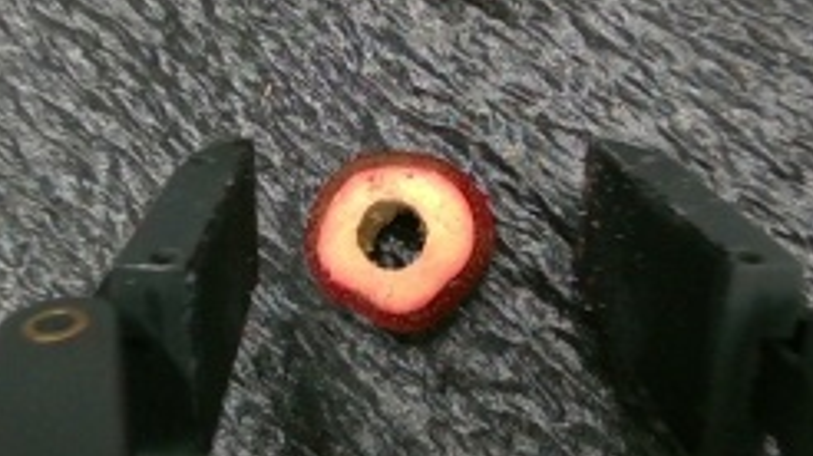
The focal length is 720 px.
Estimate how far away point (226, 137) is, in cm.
14.2
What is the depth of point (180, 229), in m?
0.079
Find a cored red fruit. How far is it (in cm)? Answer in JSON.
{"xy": [398, 199], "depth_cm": 11.4}
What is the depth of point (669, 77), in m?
0.126
